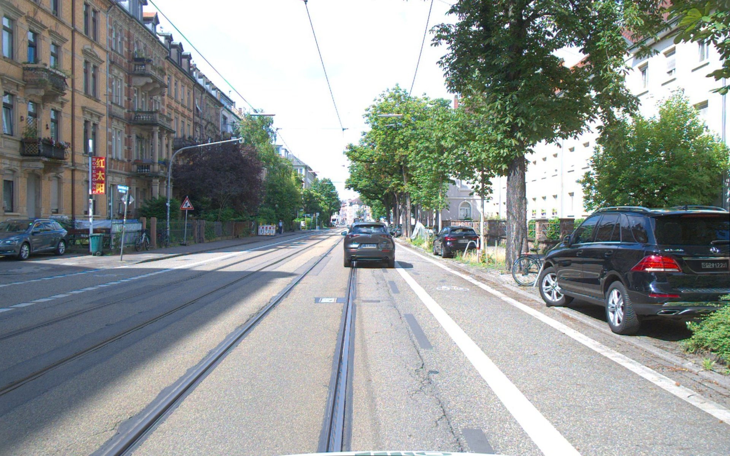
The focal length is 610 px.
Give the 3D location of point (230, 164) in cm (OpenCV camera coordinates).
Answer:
(-1162, -475, 5086)

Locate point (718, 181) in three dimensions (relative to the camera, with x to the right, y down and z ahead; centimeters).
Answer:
(1384, -164, 2449)

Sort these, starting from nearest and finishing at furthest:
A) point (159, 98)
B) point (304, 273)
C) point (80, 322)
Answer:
point (80, 322) < point (304, 273) < point (159, 98)

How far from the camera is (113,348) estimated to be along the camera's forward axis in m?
7.33

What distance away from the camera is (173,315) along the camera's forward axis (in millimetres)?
9902

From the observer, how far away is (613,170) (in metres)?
25.2

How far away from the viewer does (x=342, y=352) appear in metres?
7.10

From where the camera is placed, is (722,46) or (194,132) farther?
(194,132)

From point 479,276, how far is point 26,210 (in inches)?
994

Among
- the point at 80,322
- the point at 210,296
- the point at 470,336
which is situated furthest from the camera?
the point at 210,296

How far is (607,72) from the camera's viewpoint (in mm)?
15807

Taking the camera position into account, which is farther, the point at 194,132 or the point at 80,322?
the point at 194,132

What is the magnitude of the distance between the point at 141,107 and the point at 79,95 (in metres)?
10.7

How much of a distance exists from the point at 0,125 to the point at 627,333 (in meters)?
30.5

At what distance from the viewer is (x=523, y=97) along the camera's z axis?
1690cm

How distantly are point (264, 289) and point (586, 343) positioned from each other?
775 centimetres

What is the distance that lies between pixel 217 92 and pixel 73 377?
2875 inches

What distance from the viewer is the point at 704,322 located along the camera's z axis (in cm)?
758

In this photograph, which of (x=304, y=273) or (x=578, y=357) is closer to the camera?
(x=578, y=357)

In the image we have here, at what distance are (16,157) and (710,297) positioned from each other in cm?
3183

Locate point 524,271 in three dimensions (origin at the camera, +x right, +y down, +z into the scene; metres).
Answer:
(3.80, 1.12, 15.23)

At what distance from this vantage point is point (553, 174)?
46934 millimetres

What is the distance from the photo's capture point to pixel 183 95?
199 ft
